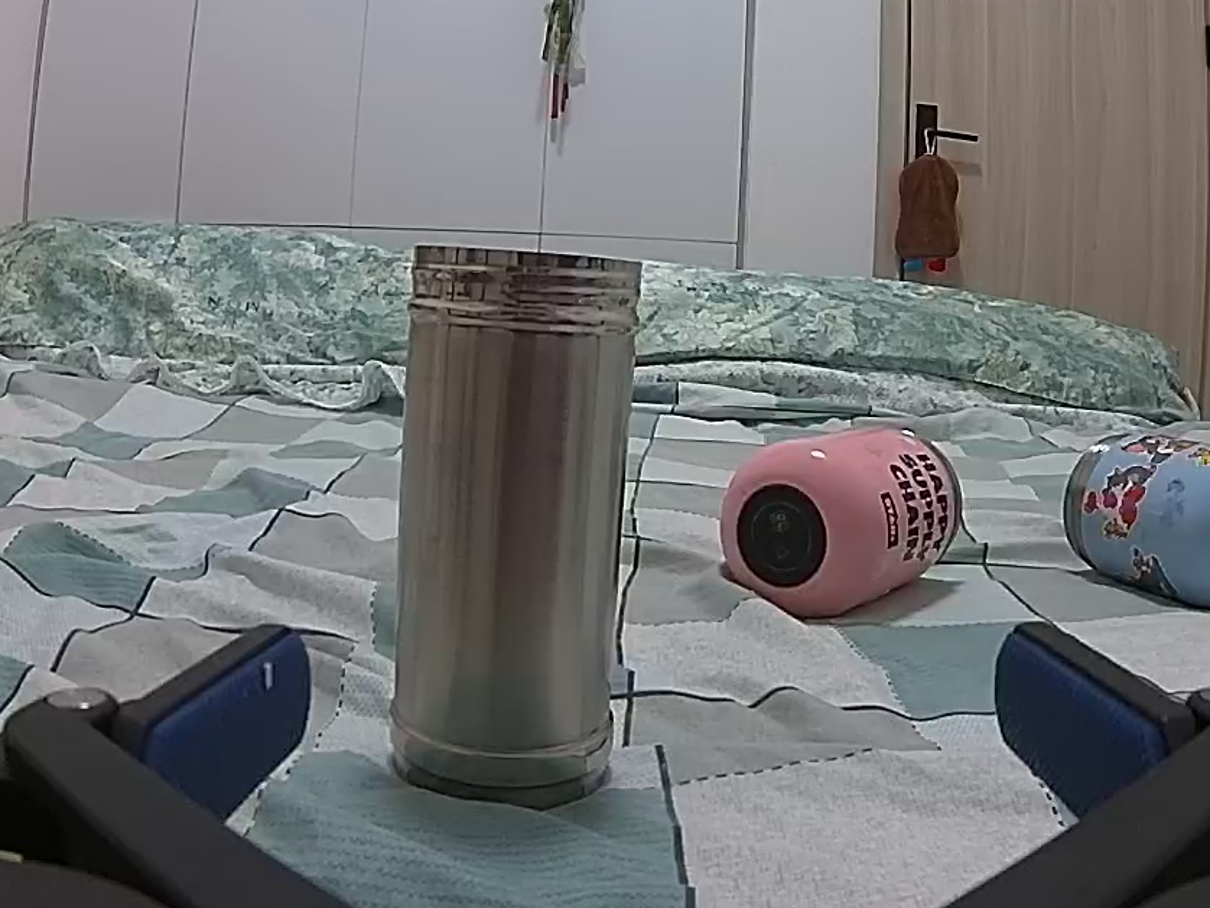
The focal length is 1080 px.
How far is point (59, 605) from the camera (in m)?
0.353
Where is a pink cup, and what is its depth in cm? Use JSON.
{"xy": [838, 517], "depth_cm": 44.8}
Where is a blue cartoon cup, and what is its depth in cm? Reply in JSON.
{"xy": [1189, 517], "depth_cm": 46.5}
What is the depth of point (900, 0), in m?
2.323
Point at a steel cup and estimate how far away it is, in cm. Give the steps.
Position in the image: (513, 517)
Endpoints: (399, 520), (620, 534)
Size in pixels = √((620 − 399)² + (534 − 520)²) = 221 px
True size ≈ 5.7 cm
Depth = focal length × true size / size in pixels = 1080 × 5.7 / 221 = 27.9 cm
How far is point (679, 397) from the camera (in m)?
1.081
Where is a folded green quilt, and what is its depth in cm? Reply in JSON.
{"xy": [806, 315], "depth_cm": 118.7}
